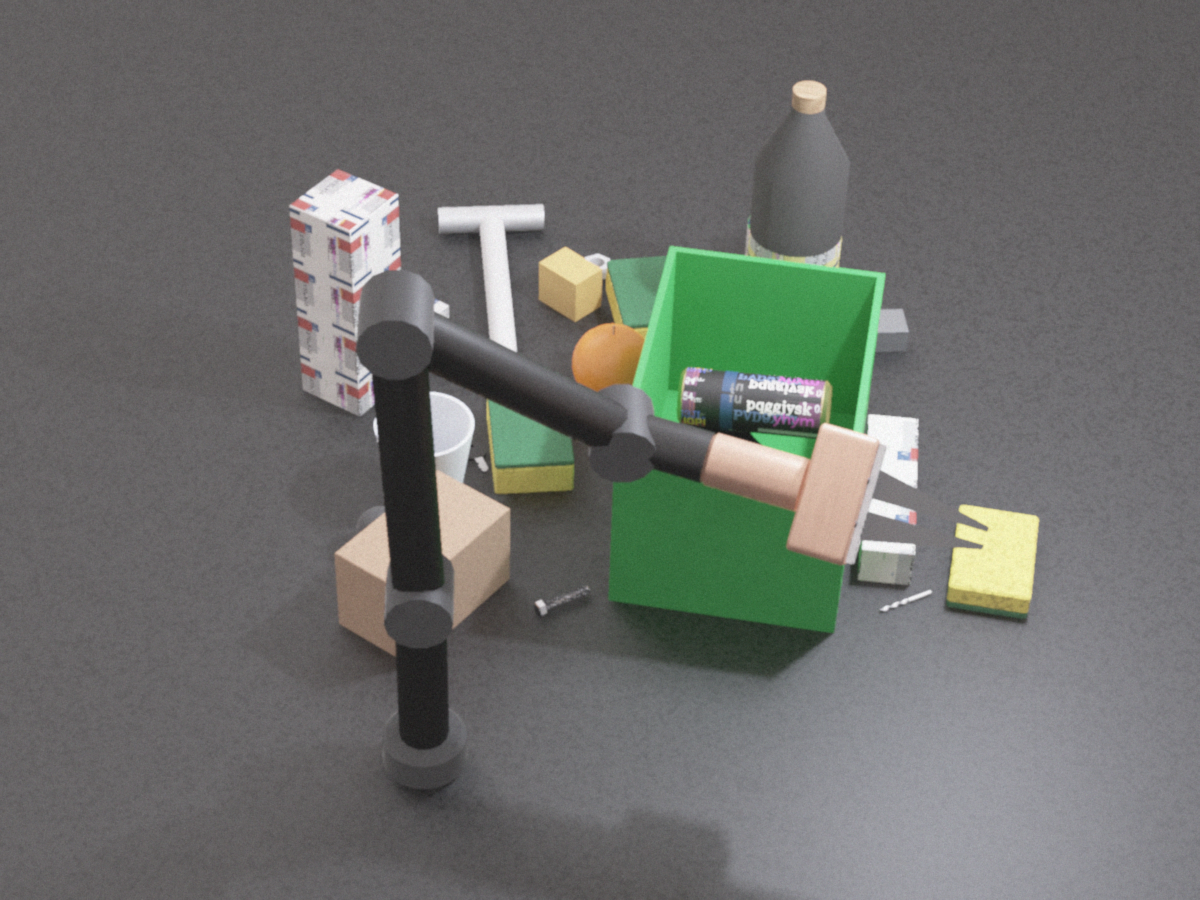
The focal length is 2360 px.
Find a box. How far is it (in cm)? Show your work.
Location: (333, 276)
Opposite edges: (341, 171), (356, 414)
Span in the image = √((356 − 341)² + (414 − 171)²) = 243 px
True span ≈ 23.7 cm
Distance from the camera = focal length × true span ÷ span in the image = 2360 × 23.7 ÷ 243 = 230.2 cm
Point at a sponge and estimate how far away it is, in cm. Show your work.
Location: (995, 566)
Opposite edges: (953, 556), (1033, 567)
Span in the image = √((1033 − 953)² + (567 − 556)²) = 81 px
True span ≈ 7.1 cm
Distance from the camera = focal length × true span ÷ span in the image = 2360 × 7.1 ÷ 81 = 206.9 cm
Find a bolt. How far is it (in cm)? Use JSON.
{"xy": [559, 600], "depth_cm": 206.3}
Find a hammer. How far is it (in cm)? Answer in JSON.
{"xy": [494, 254], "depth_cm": 241.3}
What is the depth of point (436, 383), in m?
2.296
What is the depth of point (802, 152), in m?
2.147
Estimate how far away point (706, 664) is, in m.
2.022
